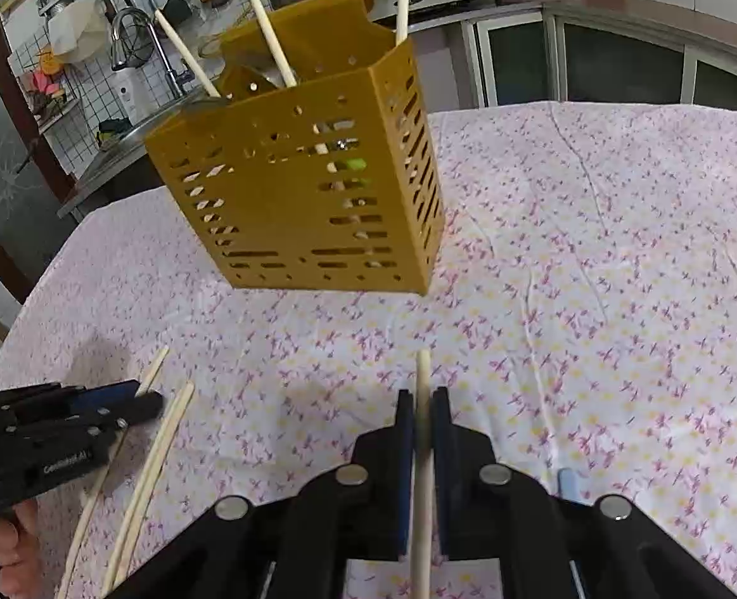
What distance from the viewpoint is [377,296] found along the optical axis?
232mm

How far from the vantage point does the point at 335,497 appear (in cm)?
7.4

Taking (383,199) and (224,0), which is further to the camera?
(224,0)

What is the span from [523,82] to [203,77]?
1.202 m

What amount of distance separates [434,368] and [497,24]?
1.155m

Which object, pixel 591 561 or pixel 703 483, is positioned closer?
pixel 591 561

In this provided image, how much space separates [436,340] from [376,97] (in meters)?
0.122

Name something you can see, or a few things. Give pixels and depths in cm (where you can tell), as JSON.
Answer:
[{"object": "blue-grey stick", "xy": [565, 480], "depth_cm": 13.1}, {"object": "pale held chopstick", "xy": [422, 490]}]

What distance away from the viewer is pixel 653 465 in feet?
0.391

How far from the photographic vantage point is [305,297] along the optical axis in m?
0.248

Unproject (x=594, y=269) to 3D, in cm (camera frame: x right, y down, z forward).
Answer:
(12.8, -1.7, 19.4)

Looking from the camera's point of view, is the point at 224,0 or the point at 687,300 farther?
the point at 224,0

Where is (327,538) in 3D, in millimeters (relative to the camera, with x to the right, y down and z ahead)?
(-9, 44, 62)

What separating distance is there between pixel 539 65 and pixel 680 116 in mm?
1011

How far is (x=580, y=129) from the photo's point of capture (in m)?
0.290

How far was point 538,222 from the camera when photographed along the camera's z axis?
0.231 m

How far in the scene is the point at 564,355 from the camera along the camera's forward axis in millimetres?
169

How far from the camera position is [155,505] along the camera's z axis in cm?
17.8
